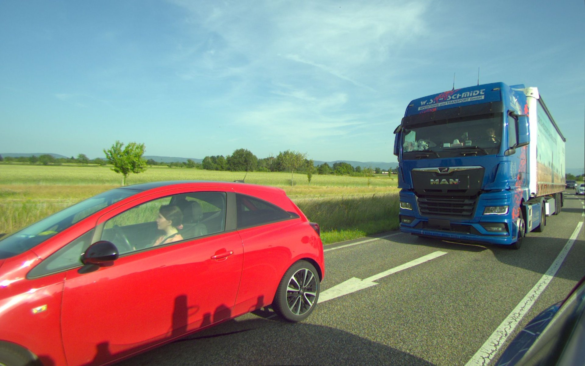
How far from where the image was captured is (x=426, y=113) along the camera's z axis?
750cm

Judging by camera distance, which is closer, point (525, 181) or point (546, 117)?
point (525, 181)

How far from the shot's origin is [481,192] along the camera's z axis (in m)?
6.40

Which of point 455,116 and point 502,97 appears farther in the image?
point 455,116

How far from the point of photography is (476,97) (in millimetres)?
6767

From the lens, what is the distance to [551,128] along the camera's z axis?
10.6 metres

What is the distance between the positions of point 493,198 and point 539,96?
423 centimetres

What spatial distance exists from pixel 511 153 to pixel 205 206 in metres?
6.37

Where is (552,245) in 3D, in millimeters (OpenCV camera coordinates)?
(6167, 1479, 7070)

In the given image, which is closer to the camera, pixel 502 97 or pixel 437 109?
pixel 502 97

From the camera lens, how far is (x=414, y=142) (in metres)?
7.67

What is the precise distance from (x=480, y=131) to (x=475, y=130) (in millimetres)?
121

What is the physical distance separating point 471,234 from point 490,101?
280cm

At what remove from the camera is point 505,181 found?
242 inches

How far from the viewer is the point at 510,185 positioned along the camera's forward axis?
20.3ft

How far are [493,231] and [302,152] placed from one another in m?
26.1

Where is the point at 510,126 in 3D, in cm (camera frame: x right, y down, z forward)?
(463, -107, 631)

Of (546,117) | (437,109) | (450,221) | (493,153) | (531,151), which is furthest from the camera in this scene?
(546,117)

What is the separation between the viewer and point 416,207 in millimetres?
7433

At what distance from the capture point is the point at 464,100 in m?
6.88

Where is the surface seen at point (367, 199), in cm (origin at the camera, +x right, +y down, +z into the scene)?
(498, 119, 1911)

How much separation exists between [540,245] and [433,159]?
10.6 ft

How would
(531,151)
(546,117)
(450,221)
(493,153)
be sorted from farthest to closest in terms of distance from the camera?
(546,117) → (531,151) → (450,221) → (493,153)
